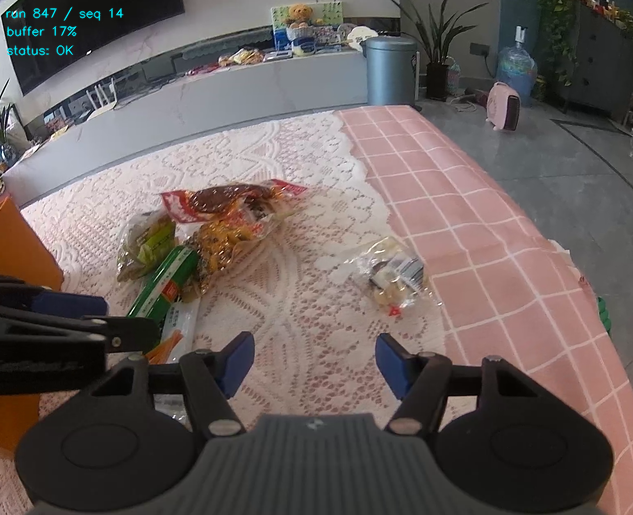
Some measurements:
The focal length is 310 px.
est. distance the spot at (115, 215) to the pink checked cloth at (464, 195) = 39.9 centimeters
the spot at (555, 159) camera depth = 108.2 centimeters
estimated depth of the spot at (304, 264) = 23.6 centimeters
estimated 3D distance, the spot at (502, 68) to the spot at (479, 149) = 104.0 centimeters
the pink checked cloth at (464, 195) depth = 28.2 centimeters
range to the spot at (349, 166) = 32.8 centimeters
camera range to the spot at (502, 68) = 149.1 centimeters
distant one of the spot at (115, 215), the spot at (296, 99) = the spot at (296, 99)
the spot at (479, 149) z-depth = 113.1 centimeters
